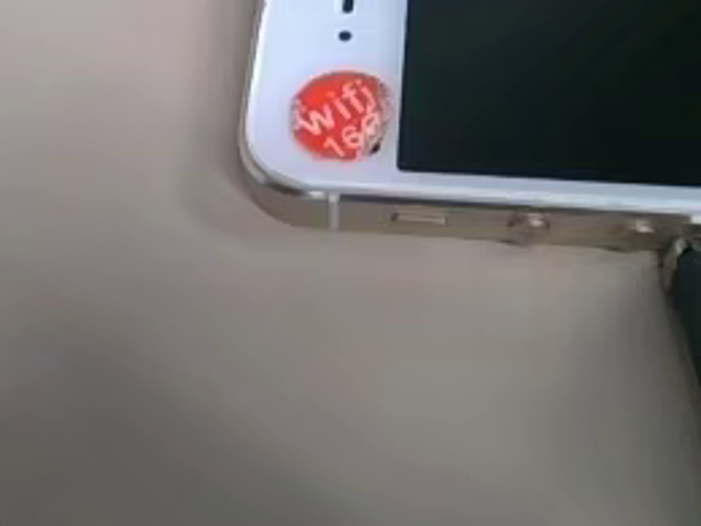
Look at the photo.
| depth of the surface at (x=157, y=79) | 12 cm. |
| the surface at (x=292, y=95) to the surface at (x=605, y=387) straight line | 4 cm. |
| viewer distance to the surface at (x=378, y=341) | 11 cm. |
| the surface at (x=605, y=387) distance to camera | 10 cm. |
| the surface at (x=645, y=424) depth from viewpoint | 10 cm. |
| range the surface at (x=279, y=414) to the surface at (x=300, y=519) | 1 cm. |
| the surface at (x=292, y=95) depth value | 11 cm. |
